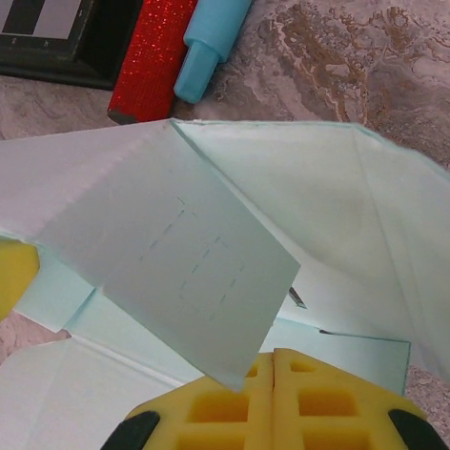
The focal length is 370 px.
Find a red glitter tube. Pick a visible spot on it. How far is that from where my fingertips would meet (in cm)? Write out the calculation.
Where the fingertips would meet: pixel (273, 370), depth ~ 9.3 cm
Red glitter tube: pixel (141, 99), depth ~ 25.0 cm
Ahead = object depth - fingertip depth = 25.0 - 9.3 = 15.7 cm
Right of the fingertips ~ -8.7 cm
Down from the fingertips ~ -12.3 cm
Distance = sqrt(ahead**2 + right**2 + down**2) = sqrt(15.7**2 + (-8.7)**2 + (-12.3)**2) = 21.8 cm
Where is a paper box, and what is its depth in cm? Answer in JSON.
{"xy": [241, 205], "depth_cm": 8.5}
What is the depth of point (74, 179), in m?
0.07
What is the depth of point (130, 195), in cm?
6.8
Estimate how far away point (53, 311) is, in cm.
21.7
